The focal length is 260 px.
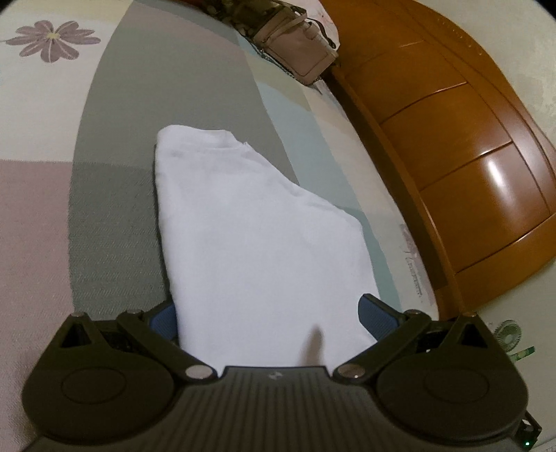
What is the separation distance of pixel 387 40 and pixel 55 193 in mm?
1119

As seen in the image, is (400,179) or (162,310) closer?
(162,310)

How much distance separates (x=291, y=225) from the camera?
21.6 centimetres

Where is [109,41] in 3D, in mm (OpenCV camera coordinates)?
(-175, -203, 172)

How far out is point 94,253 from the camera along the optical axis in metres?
0.111

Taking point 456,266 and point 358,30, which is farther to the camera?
point 358,30

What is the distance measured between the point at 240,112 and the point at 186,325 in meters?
0.256

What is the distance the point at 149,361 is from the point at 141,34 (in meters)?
0.343

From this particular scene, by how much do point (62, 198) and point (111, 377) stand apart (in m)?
0.108

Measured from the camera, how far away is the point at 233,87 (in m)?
0.307

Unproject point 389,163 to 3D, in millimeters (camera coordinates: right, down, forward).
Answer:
(342, -214, 714)

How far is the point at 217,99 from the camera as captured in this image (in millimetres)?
263

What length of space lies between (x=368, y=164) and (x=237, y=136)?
0.502m

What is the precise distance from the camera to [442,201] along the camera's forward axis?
2.049ft

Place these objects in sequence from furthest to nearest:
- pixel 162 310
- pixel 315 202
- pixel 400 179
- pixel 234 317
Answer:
1. pixel 400 179
2. pixel 315 202
3. pixel 234 317
4. pixel 162 310

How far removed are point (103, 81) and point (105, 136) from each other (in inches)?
2.67

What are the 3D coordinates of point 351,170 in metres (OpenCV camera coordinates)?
(0.151, -0.129, 0.496)

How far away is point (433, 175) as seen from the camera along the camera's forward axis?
25.31 inches

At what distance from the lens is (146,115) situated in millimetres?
176

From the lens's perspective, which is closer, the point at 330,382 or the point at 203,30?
the point at 330,382

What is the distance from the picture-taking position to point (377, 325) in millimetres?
113

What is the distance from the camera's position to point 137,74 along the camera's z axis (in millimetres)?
186

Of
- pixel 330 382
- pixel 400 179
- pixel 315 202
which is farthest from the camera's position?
pixel 400 179
